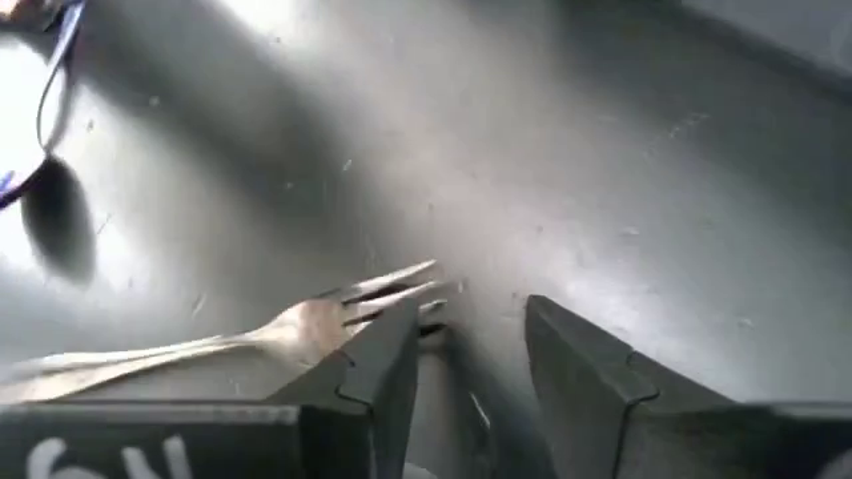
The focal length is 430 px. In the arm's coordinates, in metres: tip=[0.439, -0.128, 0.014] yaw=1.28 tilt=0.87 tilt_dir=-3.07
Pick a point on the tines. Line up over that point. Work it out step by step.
Tines: pixel (396, 277)
Where the gripper would land: (485, 324)
Gap right in the picture ≈ -0.027 m
Gap up in the picture ≈ 0.017 m
Picture right, in the arm's axes = (cos(yaw), sin(yaw)) = (cos(1.28), sin(1.28)) = (0.287, 0.958)
Picture up, in the arm's axes = (-sin(yaw), cos(yaw)) = (-0.958, 0.287)
Move = gap right × picture right + gap up × picture up = -0.027 × (0.287, 0.958) + 0.017 × (-0.958, 0.287) = (-0.024, -0.021) m
Target = tip + move = (0.439, -0.128) + (-0.024, -0.021) = (0.415, -0.149) m
Distance to move = √((-0.024)² + (-0.021)²) = 0.032 m
Lined up to begin with (within 0.02 m)? 0.032 ≥ 0.02, so no
